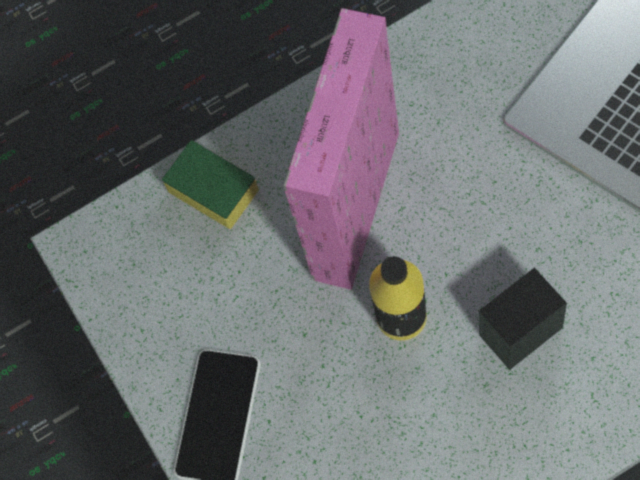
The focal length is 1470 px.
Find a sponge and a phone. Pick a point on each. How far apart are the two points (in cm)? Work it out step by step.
Sponge: pixel (210, 184), depth ≈ 183.5 cm
Phone: pixel (217, 416), depth ≈ 175.7 cm
Difference in the image plane ≈ 28.1 cm
Depth difference = 183.5 - 175.7 = 7.8 cm
Total distance = √(difference in the image plane² + depth difference²) = √(28.1² + 7.8²) = 29.2 cm
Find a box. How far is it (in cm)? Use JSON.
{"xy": [522, 318], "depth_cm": 167.3}
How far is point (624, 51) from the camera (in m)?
1.875
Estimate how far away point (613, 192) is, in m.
1.807
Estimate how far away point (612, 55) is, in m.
1.874
